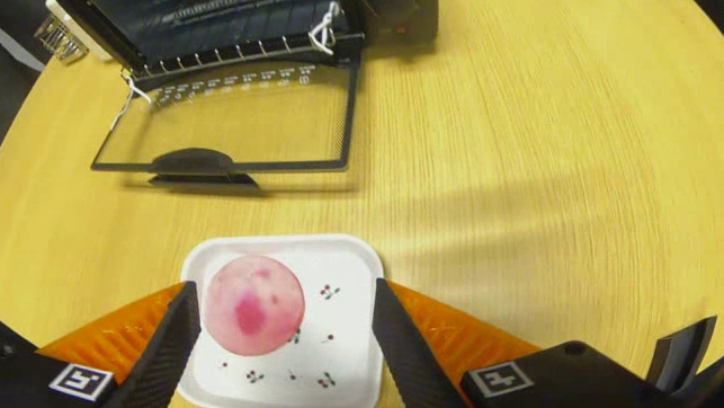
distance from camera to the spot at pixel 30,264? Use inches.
Approximately 12.2 in.
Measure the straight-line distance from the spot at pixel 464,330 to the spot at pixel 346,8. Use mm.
Roughly 260 mm.
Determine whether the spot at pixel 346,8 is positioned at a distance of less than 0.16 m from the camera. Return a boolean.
False
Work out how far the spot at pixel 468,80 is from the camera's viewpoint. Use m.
Maybe 0.276 m.
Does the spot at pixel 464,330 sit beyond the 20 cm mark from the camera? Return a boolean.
False
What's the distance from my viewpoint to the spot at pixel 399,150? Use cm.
The camera is 27.0 cm from the spot at pixel 399,150.
